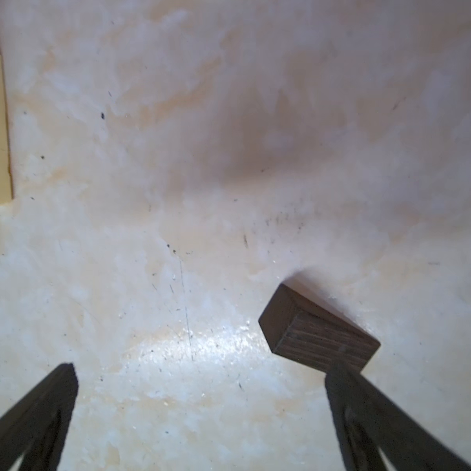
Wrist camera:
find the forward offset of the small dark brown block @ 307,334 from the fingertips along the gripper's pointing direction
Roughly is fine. Looking down the gripper's axis, the fingertips are behind the small dark brown block @ 307,334 by 4cm.
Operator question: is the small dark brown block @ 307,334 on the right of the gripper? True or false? true
